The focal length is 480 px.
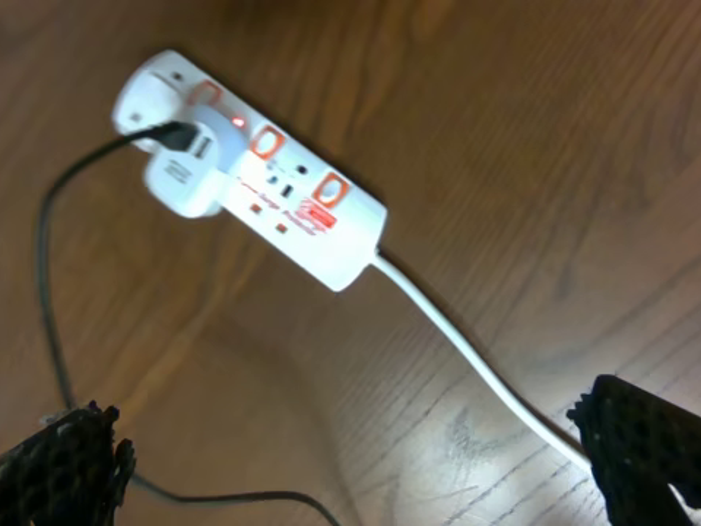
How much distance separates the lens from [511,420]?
33.7cm

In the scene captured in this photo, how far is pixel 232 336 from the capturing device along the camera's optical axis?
361 millimetres

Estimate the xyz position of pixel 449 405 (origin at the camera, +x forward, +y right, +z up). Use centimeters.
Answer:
(34.2, 7.0, -10.2)

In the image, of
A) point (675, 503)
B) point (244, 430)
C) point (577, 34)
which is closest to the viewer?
point (675, 503)

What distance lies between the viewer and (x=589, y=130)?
31.2cm

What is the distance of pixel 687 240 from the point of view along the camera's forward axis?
31.0 cm

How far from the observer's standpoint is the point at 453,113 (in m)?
0.32

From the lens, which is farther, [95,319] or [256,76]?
[95,319]

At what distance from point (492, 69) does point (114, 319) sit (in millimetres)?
339

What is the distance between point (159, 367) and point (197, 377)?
33 millimetres

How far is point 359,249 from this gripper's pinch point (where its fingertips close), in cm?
22.3

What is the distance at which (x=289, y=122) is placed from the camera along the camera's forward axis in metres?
0.34

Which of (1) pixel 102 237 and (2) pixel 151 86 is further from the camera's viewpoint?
(1) pixel 102 237

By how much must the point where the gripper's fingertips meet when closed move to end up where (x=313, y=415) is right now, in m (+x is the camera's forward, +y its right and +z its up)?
(0.264, -0.024, -0.081)

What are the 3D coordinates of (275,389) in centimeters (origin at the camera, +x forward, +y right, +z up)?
(36.1, -5.8, -9.7)

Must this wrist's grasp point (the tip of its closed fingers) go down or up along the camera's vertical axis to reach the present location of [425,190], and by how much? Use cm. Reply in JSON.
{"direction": "up", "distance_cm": 8.4}

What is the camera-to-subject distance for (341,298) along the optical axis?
0.35m

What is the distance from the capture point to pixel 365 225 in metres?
0.31

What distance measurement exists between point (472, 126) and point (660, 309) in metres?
0.17

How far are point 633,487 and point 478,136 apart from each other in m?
0.28

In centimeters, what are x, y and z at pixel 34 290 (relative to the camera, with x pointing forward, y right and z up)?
(38.3, -26.5, -2.3)

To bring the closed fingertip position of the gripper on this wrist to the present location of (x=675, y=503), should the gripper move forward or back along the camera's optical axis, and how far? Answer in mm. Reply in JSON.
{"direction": "back", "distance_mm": 30}

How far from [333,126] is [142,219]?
0.542 ft

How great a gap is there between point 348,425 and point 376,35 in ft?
0.92

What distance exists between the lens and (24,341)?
38.9 cm

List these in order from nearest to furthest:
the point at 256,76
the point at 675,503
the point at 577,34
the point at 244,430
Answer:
the point at 675,503 → the point at 577,34 → the point at 256,76 → the point at 244,430

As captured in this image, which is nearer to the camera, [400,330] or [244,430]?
[400,330]
